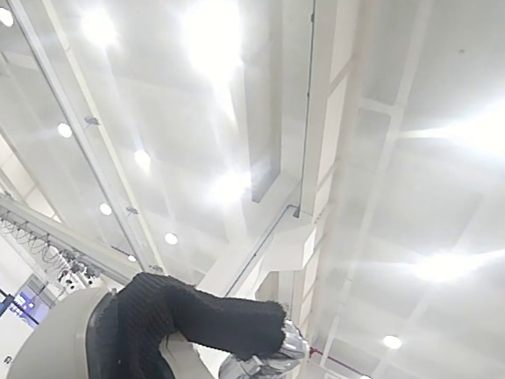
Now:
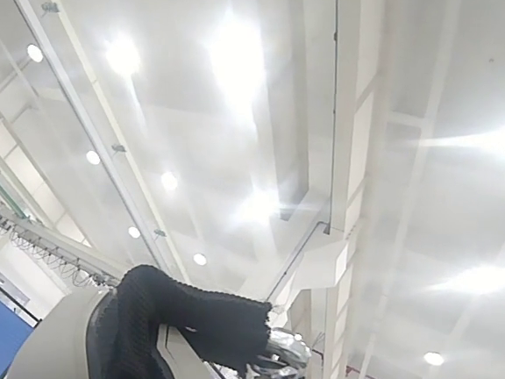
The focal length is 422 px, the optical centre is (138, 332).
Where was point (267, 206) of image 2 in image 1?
[239, 187]
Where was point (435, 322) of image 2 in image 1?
[395, 306]
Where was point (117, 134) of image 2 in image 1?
[90, 106]
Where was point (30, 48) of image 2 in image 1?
[0, 11]
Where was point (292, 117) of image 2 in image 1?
[267, 97]
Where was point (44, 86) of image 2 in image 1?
[14, 52]
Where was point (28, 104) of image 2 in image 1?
out of view
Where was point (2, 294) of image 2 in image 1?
out of view
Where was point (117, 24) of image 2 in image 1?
out of view
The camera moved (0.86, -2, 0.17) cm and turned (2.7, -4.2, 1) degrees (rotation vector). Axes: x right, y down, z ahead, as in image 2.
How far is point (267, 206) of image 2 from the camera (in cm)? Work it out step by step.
Match in image 1: (239, 187)
Lens distortion: small
With the camera's turn undone = (239, 187) rotated by (-2.7, 4.2, -1) degrees = (268, 204)
Shift in y = 204 - 206 = -2 px, too small to triangulate
Depth by eye ~ 440.9 cm
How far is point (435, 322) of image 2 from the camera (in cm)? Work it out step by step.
Match in image 1: (395, 306)
Lens distortion: too large to triangulate
Depth by eye ~ 452.1 cm
